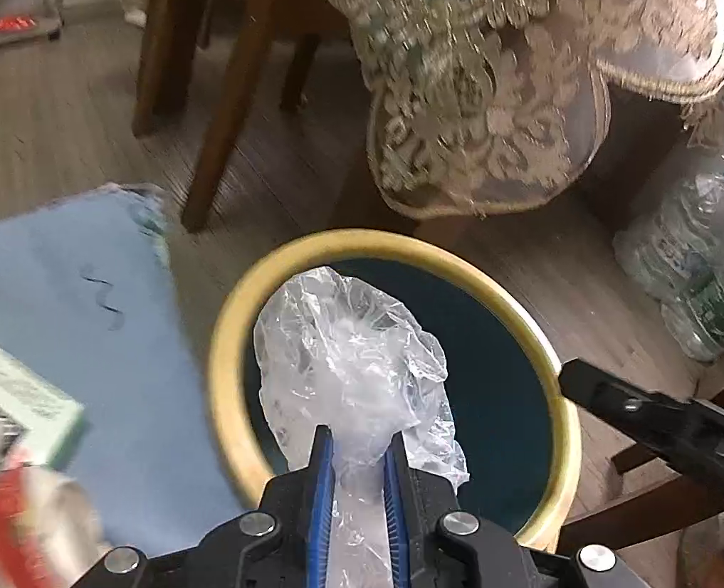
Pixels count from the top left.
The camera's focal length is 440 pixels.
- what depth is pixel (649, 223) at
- approximately 1077 mm
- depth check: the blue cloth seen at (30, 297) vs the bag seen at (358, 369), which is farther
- the blue cloth
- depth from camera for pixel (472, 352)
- approximately 372 mm
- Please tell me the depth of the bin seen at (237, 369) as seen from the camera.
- approximately 226 mm
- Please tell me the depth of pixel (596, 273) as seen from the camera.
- approximately 1035 mm
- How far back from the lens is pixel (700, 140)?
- approximately 988 mm
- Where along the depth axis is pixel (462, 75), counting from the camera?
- approximately 269 mm
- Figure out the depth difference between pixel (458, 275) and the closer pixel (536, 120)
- approximately 81 mm
